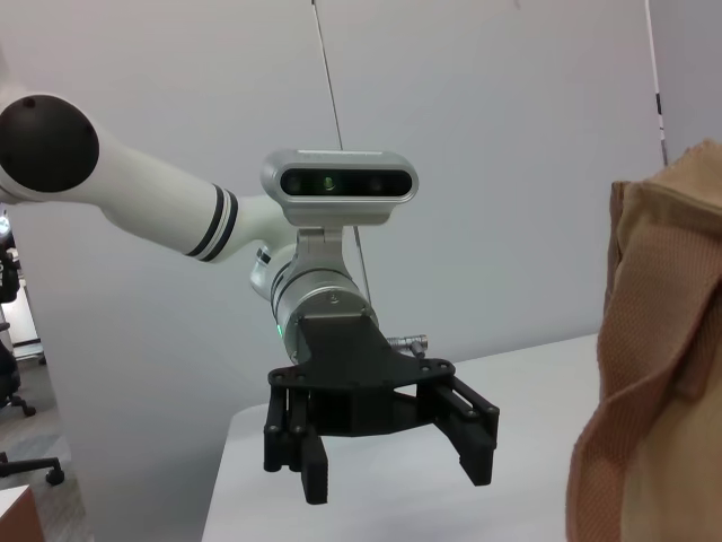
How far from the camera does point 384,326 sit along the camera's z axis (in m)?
0.858

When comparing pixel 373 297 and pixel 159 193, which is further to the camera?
pixel 373 297

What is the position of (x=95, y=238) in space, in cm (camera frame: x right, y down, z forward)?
(-32.0, -4.0, 80.4)

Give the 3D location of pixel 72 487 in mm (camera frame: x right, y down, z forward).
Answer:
(-1119, 812, 2610)

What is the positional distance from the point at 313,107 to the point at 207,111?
12.4cm

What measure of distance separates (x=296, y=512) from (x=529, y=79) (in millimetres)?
581

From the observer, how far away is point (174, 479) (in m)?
0.848

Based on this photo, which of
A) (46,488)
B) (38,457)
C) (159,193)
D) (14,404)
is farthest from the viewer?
(14,404)

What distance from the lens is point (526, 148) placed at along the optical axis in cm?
85.5

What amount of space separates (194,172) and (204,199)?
0.324 metres

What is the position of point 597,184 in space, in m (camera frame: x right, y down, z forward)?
(0.290, -0.112, 0.872)

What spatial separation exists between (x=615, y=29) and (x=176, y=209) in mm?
621

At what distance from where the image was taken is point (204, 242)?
51.0 centimetres

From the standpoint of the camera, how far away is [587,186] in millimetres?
870

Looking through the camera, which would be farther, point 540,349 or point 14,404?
point 14,404

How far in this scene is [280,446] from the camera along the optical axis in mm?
313

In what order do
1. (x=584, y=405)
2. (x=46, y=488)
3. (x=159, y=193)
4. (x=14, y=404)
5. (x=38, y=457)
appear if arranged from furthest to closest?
1. (x=14, y=404)
2. (x=38, y=457)
3. (x=46, y=488)
4. (x=584, y=405)
5. (x=159, y=193)

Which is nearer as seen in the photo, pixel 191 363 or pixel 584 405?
pixel 584 405

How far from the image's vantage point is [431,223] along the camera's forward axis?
2.796 feet

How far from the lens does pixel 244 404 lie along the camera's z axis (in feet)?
2.769

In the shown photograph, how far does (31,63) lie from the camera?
77.2cm

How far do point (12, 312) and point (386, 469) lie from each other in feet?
15.622

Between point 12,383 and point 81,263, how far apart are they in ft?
7.254
